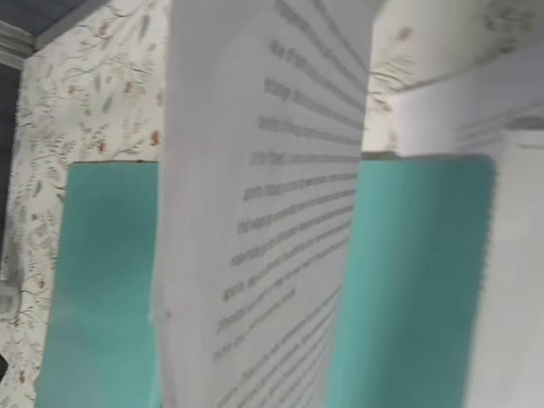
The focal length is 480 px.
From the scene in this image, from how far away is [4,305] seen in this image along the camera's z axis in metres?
0.61

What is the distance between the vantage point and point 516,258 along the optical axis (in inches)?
10.32

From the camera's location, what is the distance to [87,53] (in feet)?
1.97

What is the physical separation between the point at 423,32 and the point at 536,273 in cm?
14.6

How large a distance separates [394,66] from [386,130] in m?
0.04

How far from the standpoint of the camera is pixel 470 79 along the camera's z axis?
0.29 meters

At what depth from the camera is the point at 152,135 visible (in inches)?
18.87

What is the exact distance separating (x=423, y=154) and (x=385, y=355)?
0.11 m

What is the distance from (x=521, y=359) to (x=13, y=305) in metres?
0.61

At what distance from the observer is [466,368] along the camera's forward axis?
0.27m

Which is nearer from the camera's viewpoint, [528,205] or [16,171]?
[528,205]

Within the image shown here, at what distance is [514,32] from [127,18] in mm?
414

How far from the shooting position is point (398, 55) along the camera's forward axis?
322mm

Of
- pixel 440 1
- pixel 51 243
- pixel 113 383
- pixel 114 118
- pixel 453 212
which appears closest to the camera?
pixel 453 212

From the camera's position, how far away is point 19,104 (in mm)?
730

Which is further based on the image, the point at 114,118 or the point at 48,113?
the point at 48,113

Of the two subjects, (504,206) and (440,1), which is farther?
(440,1)

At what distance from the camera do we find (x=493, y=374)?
25.9 centimetres

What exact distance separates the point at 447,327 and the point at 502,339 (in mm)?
26

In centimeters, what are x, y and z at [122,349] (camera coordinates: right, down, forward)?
(-15.3, 13.8, 45.8)

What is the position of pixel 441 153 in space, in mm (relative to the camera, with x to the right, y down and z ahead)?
(93, -26, 293)

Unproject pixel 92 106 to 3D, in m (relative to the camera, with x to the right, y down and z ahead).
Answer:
(-0.227, -0.114, 0.570)

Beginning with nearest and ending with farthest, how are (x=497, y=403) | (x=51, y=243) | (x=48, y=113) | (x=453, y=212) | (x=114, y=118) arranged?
1. (x=497, y=403)
2. (x=453, y=212)
3. (x=114, y=118)
4. (x=51, y=243)
5. (x=48, y=113)
